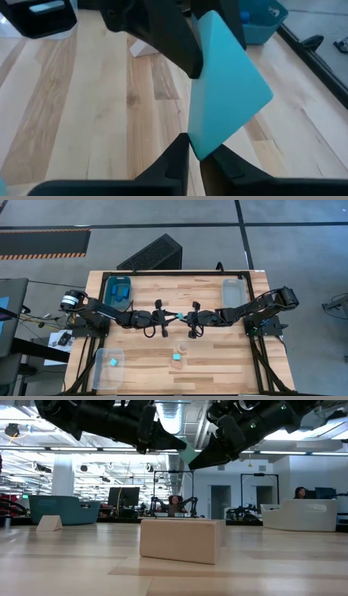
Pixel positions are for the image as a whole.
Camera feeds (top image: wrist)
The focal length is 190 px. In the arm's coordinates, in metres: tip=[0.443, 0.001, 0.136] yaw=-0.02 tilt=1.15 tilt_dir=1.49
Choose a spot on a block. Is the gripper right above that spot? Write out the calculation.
Block: at (220, 89)
Where the gripper would land: (193, 139)
Gap right in the picture ≈ 0.005 m
Gap up in the picture ≈ 0.000 m
Picture right, in the arm's axes = (cos(yaw), sin(yaw)) = (cos(-0.02), sin(-0.02)) = (1.000, -0.020)
Picture up, in the arm's axes = (-sin(yaw), cos(yaw)) = (0.020, 1.000)
Move = gap right × picture right + gap up × picture up = 0.005 × (1.000, -0.020) + 0.000 × (0.020, 1.000) = (0.005, 0.000) m
Target = tip + move = (0.443, 0.001) + (0.005, 0.000) = (0.448, 0.001) m
Distance to move = √(0.005² + 0.000²) = 0.005 m
Lined up (within 0.02 m)? 0.005 < 0.02, so yes
